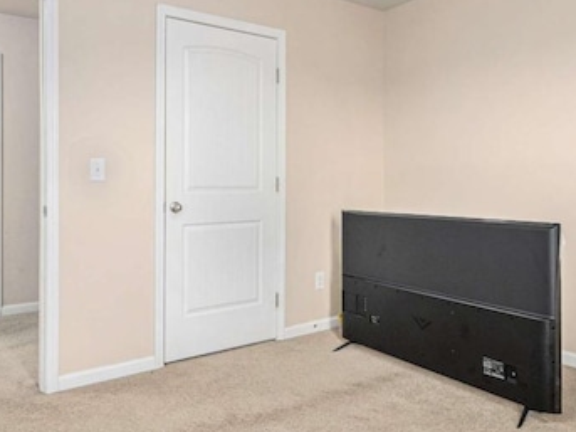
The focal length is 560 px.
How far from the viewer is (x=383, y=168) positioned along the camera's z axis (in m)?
4.25

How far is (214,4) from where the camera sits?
3306 mm

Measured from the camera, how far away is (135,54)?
9.87ft

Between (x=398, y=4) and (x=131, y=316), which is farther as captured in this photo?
(x=398, y=4)

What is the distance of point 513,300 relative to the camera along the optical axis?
251 centimetres

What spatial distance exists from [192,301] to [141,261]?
41 cm

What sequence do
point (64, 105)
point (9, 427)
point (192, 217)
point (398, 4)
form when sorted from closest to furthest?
point (9, 427) → point (64, 105) → point (192, 217) → point (398, 4)

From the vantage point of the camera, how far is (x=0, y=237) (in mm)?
4352

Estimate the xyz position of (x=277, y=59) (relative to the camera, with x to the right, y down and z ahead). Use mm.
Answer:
(-69, -1012, 3594)

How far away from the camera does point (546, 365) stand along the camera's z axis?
2393mm

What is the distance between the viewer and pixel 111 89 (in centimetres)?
293

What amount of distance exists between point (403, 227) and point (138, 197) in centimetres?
147

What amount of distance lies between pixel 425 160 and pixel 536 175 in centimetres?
82

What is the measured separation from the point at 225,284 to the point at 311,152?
1.09m

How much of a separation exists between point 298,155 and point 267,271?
2.63 ft

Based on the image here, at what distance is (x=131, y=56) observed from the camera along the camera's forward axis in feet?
9.83

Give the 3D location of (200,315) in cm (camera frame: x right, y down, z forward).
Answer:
(-53, 59, 333)

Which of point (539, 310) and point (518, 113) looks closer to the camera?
point (539, 310)

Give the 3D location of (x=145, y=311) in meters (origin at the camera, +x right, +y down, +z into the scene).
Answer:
(-0.80, 0.54, 3.10)

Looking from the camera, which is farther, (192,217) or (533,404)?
(192,217)

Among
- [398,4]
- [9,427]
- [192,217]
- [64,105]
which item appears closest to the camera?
[9,427]

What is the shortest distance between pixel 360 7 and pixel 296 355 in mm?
2502

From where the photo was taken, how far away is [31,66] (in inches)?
176
